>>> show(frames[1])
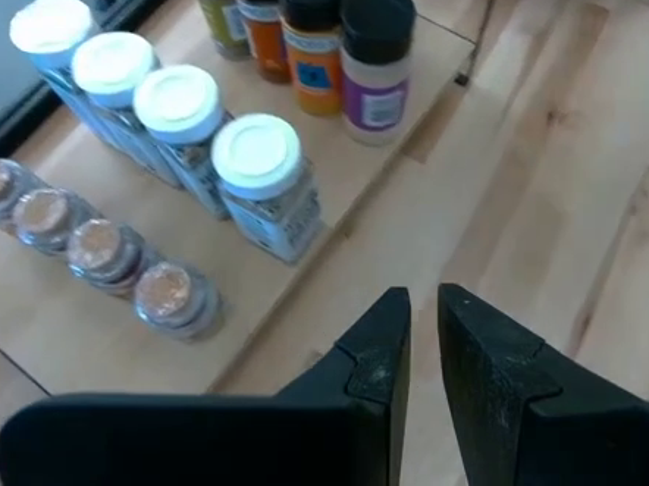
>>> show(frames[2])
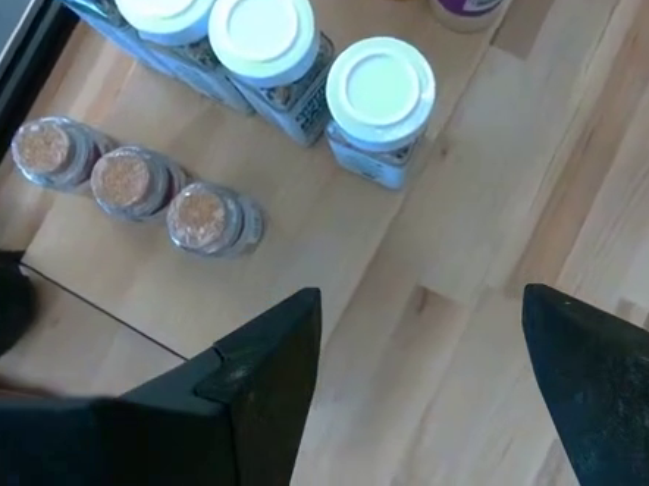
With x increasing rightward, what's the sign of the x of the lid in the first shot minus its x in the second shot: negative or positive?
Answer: Negative
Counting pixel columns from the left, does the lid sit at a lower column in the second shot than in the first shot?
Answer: No
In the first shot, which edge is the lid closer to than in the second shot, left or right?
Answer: Left
